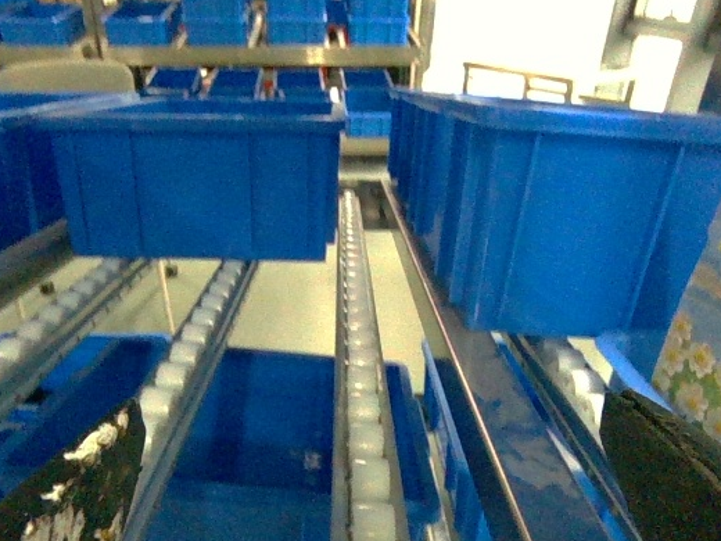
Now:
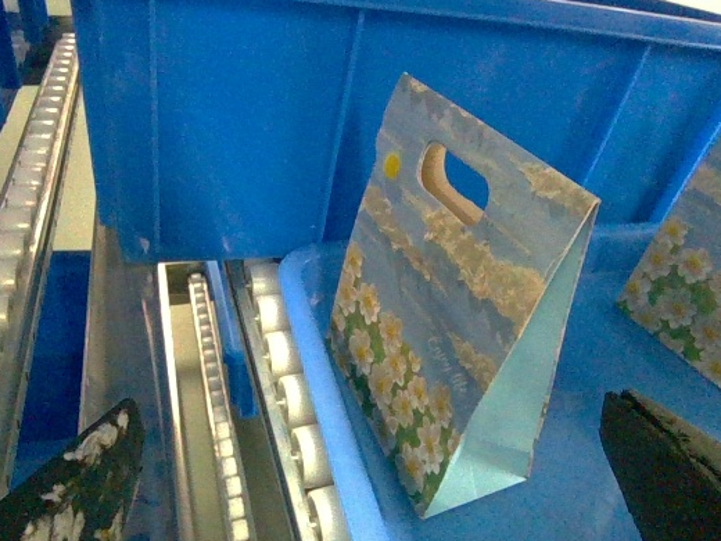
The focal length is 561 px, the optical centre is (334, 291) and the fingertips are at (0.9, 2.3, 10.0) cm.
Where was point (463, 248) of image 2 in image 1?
out of view
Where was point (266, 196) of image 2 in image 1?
[584, 286]
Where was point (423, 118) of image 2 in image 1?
out of view
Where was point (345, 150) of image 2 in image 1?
[658, 252]
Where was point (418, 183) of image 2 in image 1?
out of view
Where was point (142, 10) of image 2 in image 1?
[528, 148]
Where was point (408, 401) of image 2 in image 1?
out of view
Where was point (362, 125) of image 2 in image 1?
[671, 232]
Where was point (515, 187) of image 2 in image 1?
out of view
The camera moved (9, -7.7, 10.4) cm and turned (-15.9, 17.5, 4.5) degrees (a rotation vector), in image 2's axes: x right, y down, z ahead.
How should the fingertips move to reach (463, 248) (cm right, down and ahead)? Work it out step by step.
Match in image 1: out of view, so can't triangulate
Estimated depth: about 20.8 cm
Right of the camera = (x - centre x) * depth / focal length = (463 - 334) * 20.8 / 561 = 4.8 cm
Down from the camera = (y - centre y) * depth / focal length = (248 - 291) * 20.8 / 561 = -1.6 cm
Offset = (right, down, depth) - fingertips = (4.8, -1.6, 20.8) - (0.9, 2.3, 10.0) = (3.9, -3.9, 10.8) cm
Between the fingers? no
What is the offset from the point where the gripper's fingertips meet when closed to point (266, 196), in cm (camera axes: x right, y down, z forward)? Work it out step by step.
Match in image 1: (584, 286)
Lens distortion: small
Corrected for the turn = (584, 286) rotated by (15.9, -17.5, -4.5) degrees = (397, 119)
Shift in x = 397 - 266 = 131 px
Pixels from centre = 397 - 334 = 63 px
Depth = (focal length * move right - pixels from centre * move ahead) / shift = (561 * 9 - 63 * 10.4) / 131 = (5049 - 655.2) / 131 = 4393.8 / 131 = 33.5 cm
Right of the camera = (x - centre x) * depth / focal length = (266 - 334) * 33.5 / 561 = -4.1 cm
Down from the camera = (y - centre y) * depth / focal length = (196 - 291) * 33.5 / 561 = -5.7 cm
Offset = (right, down, depth) - fingertips = (-4.1, -5.7, 33.5) - (0.9, 2.3, 10.0) = (-5.0, -8.0, 23.5) cm
Between the fingers? no
